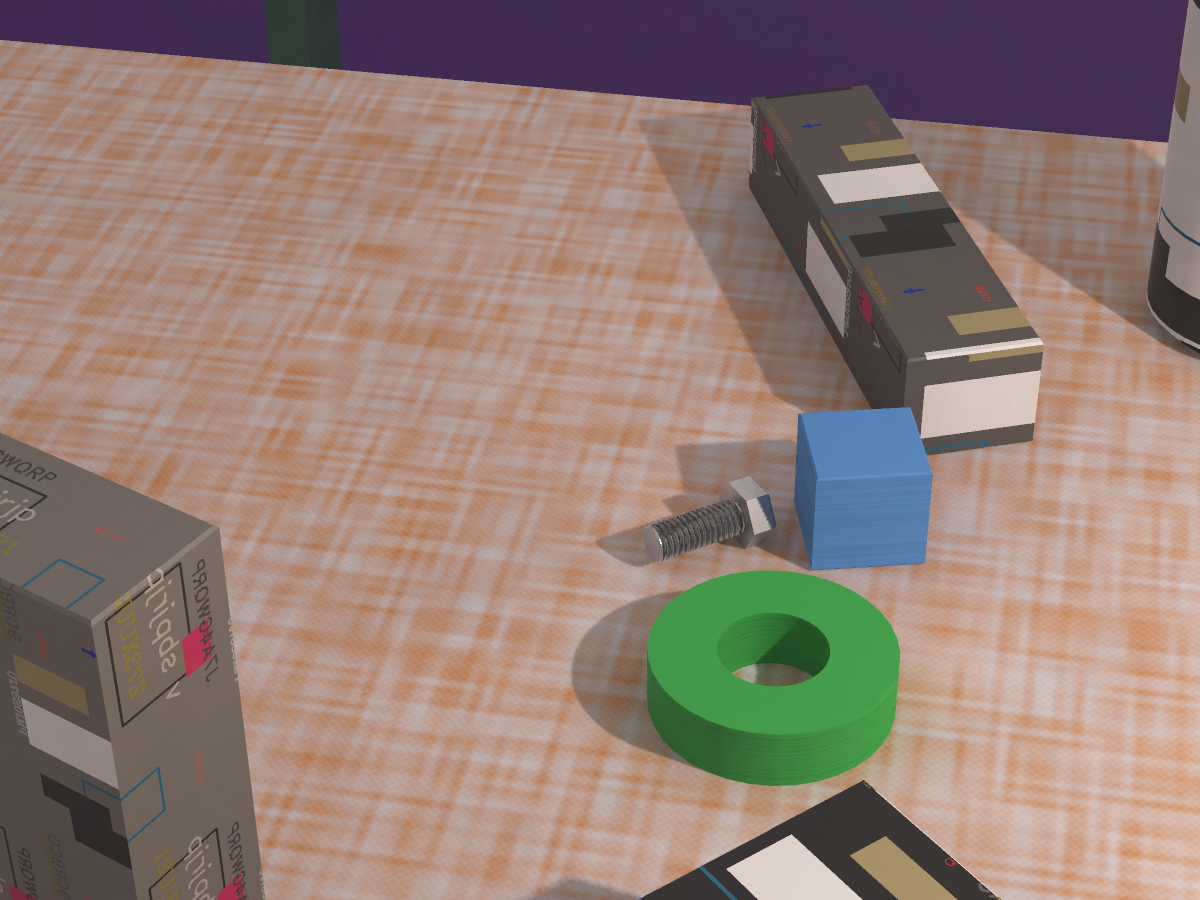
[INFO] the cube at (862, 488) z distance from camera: 73 centimeters
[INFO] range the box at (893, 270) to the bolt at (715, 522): 12 centimeters
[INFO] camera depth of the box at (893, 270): 81 centimeters
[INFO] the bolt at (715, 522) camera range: 75 centimeters
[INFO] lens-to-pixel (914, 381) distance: 78 centimeters
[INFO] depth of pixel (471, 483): 79 centimeters
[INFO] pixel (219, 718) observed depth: 53 centimeters
